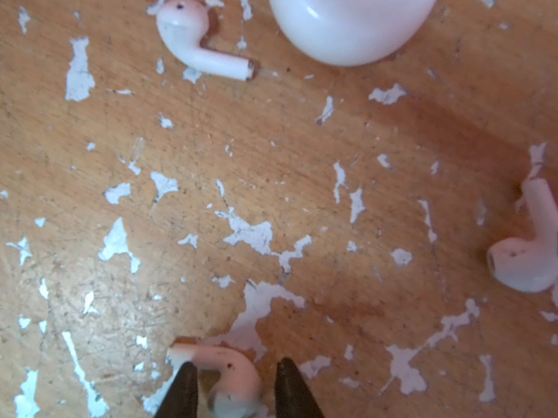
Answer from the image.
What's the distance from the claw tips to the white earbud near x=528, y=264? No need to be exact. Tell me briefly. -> 4 inches from the fingertips.
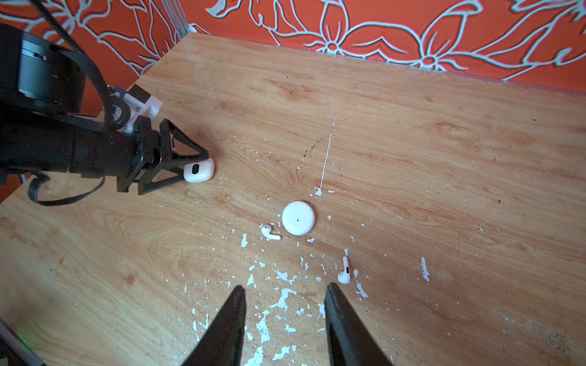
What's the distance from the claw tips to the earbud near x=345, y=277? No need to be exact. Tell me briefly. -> 8 inches from the fingertips.
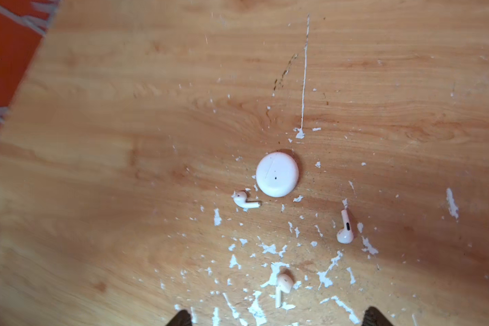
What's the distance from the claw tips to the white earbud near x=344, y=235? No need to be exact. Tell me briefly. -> 6 inches from the fingertips.
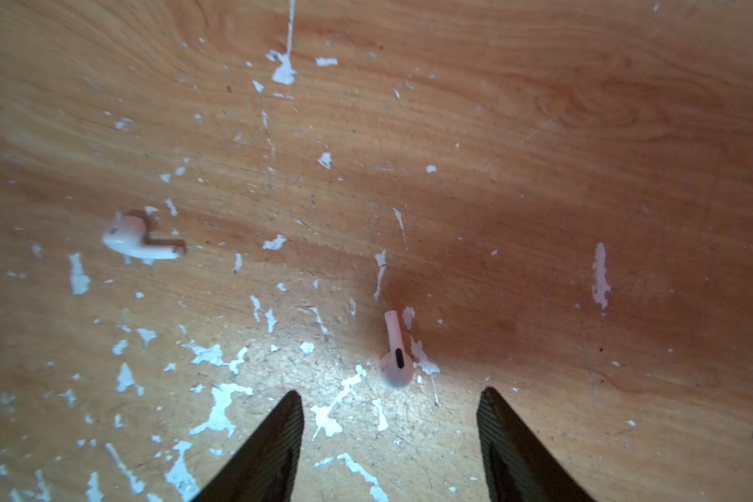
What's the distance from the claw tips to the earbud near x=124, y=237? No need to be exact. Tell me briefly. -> 5 inches from the fingertips.
